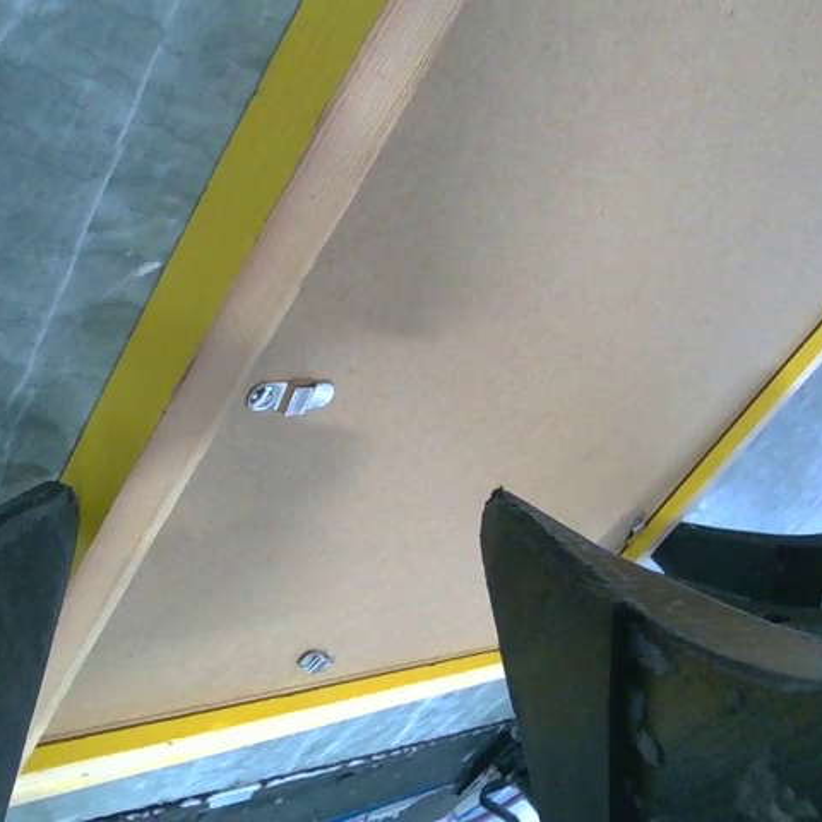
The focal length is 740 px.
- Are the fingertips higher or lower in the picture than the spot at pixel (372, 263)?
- Lower.
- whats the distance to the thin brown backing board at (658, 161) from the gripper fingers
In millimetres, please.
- 141 millimetres.
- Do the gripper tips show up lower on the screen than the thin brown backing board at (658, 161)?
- Yes.
